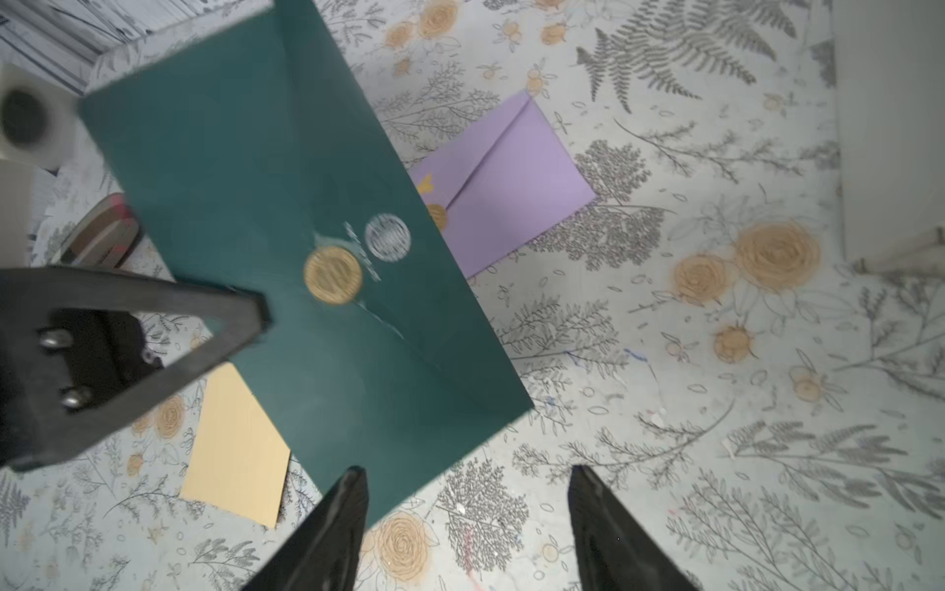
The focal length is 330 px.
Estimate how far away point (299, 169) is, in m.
0.148
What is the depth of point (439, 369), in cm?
15.5
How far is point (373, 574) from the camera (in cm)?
22.5
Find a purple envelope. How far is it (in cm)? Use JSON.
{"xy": [511, 194], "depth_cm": 25.1}
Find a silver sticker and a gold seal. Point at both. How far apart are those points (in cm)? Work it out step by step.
Silver sticker: at (387, 238), depth ≈ 15.3 cm
Gold seal: at (334, 274), depth ≈ 15.1 cm
Gap across the image ≈ 2.8 cm
Depth gap = 15.3 − 15.1 = 0.2 cm
Total distance = √(gap across the image² + depth gap²) = √(2.8² + 0.2²) = 2.8 cm
